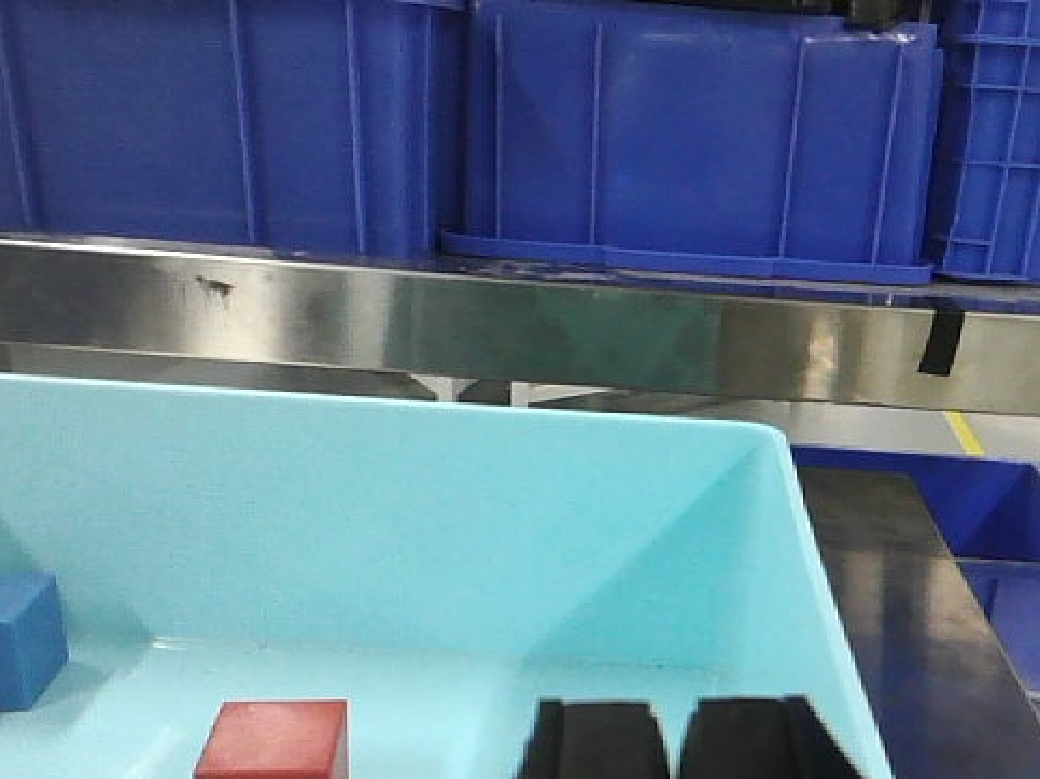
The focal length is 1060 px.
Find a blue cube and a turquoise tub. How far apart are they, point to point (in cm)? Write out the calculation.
Blue cube: pixel (16, 640), depth ≈ 34.7 cm
Turquoise tub: pixel (479, 539), depth ≈ 38.8 cm
Offset in the image plane ≈ 14.5 cm
Depth offset = 38.8 - 34.7 = 4.1 cm
Straight-line distance = sqrt(offset in the image plane^2 + depth offset^2) = sqrt(14.5^2 + 4.1^2) = 15.1 cm
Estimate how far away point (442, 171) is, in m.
0.718
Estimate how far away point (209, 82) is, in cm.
62.5
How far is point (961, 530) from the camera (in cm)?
142.4
